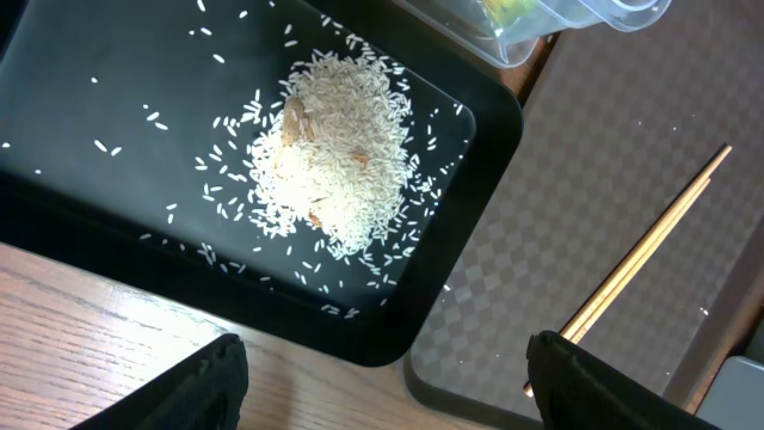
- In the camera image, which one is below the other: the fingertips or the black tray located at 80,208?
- the fingertips
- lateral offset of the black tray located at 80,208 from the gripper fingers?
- left 6.6 in
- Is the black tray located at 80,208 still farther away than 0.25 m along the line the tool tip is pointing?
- no
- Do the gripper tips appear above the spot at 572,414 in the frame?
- yes
